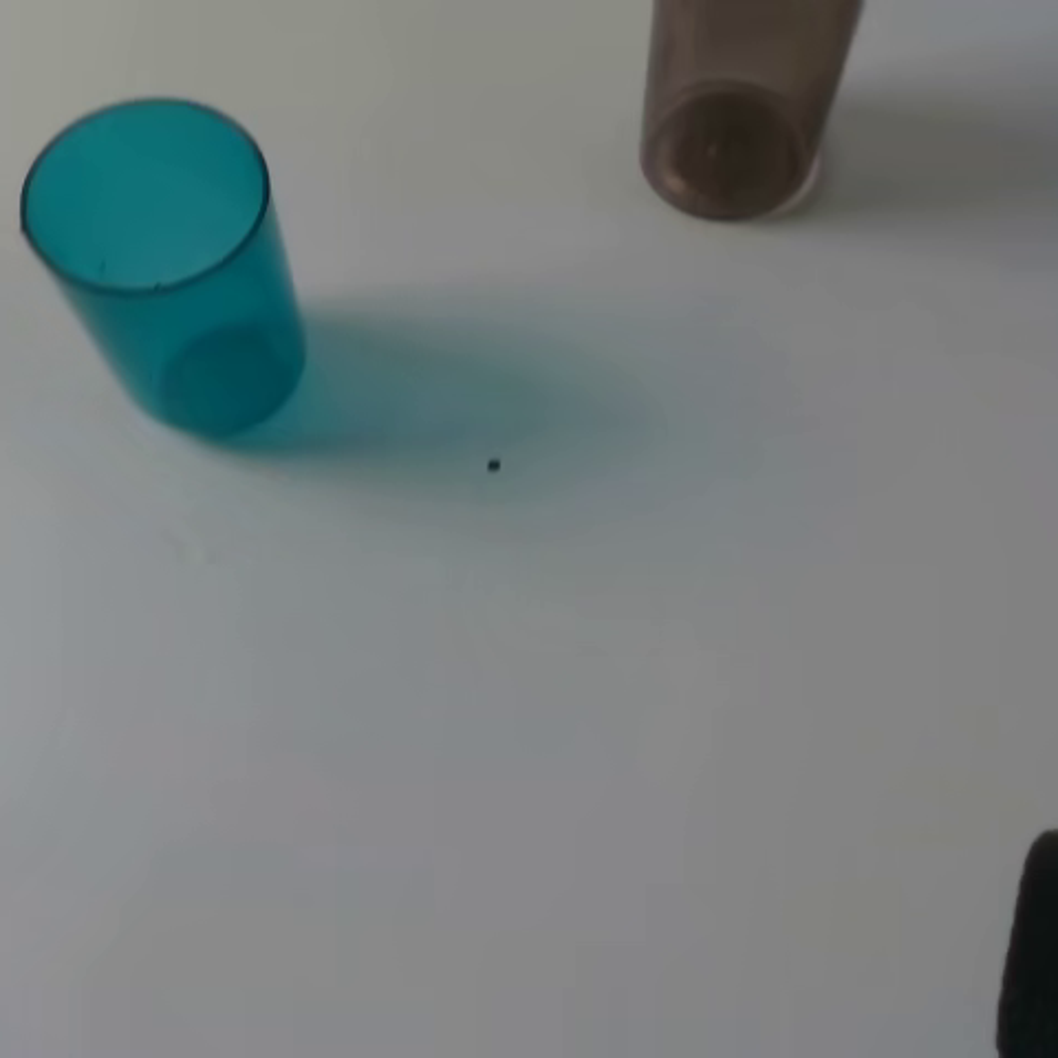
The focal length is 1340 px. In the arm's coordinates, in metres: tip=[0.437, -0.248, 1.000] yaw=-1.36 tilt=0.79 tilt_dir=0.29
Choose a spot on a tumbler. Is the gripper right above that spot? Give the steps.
Tumbler: pixel (166, 263)
Where the gripper would land: (495, 1017)
Error right in the image ≈ -0.106 m
Error up in the image ≈ 0.246 m
Image right, in the arm's axes = (cos(yaw), sin(yaw)) = (cos(-1.36), sin(-1.36)) = (0.209, -0.978)
Image up, in the arm's axes = (-sin(yaw), cos(yaw)) = (0.978, 0.209)
Move = error right * image right + error up * image up = -0.106 * (0.209, -0.978) + 0.246 * (0.978, 0.209) = (0.218, 0.155) m
Target = tip + move = (0.437, -0.248) + (0.218, 0.155) = (0.655, -0.093) m
Length of the move = sqrt(0.218^2 + 0.155^2) = 0.267 m
Lined up (within 0.02 m)? 0.267 >= 0.02, so no
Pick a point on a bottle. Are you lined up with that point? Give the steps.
Bottle: pixel (737, 113)
Where the gripper would land: (495, 1017)
Error right in the image ≈ 0.088 m
Error up in the image ≈ 0.278 m
Image right, in the arm's axes = (cos(yaw), sin(yaw)) = (cos(-1.36), sin(-1.36)) = (0.209, -0.978)
Image up, in the arm's axes = (-sin(yaw), cos(yaw)) = (0.978, 0.209)
Move = error right * image right + error up * image up = 0.088 * (0.209, -0.978) + 0.278 * (0.978, 0.209) = (0.290, -0.028) m
Target = tip + move = (0.437, -0.248) + (0.290, -0.028) = (0.727, -0.276) m
Length of the move = sqrt(0.290^2 + (-0.028)^2) = 0.291 m
Lined up (within 0.02 m)? 0.291 >= 0.02, so no
